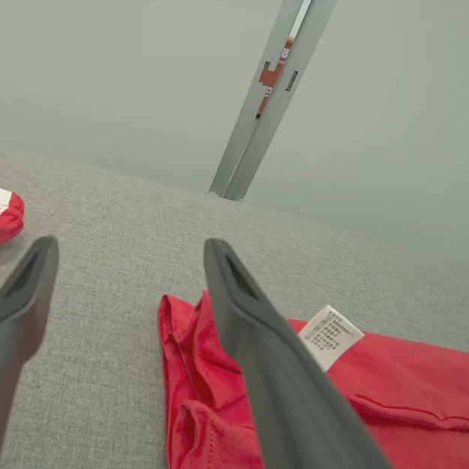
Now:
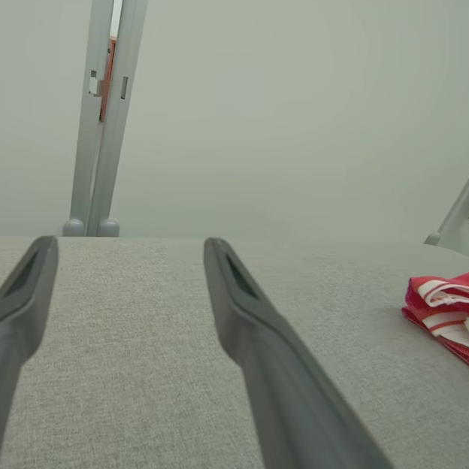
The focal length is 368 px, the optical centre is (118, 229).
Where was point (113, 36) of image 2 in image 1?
[294, 34]
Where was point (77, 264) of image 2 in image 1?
[241, 219]
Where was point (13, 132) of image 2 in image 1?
[181, 108]
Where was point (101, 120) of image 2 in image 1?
[260, 114]
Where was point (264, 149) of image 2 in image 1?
[418, 166]
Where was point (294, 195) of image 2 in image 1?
[437, 219]
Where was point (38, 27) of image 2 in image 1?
[228, 19]
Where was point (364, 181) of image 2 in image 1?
out of view
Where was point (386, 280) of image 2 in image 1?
out of view
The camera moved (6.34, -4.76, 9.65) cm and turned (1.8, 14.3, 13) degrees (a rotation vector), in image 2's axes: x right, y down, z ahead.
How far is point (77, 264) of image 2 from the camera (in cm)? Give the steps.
In image 1: (241, 219)
Lens distortion: small
With the camera's turn undone = (241, 219) rotated by (-1.8, -14.3, -13) degrees = (142, 215)
Disparity in x = 142 − 77 = 65 px
Pixels from centre = 142 − 118 = 24 px
Depth = (focal length × move right − pixels from centre × move ahead) / disparity = (368 × 6.34 − 24 × 9.65) / 65 = (2333.12 − 231.6) / 65 = 2101.52 / 65 = 32.3 cm
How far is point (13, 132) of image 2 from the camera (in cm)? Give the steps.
In image 1: (181, 108)
Lens distortion: small
With the camera's turn undone = (181, 108) rotated by (-1.8, -14.3, -13) degrees = (62, 120)
Disparity in x = 62 − 13 = 49 px
Pixels from centre = 62 − 118 = -56 px
Depth = (focal length × move right − pixels from centre × move ahead) / disparity = (368 × 6.34 − (-56) × 9.65) / 49 = (2333.12 − (-540.4)) / 49 = 2873.52 / 49 = 58.6 cm
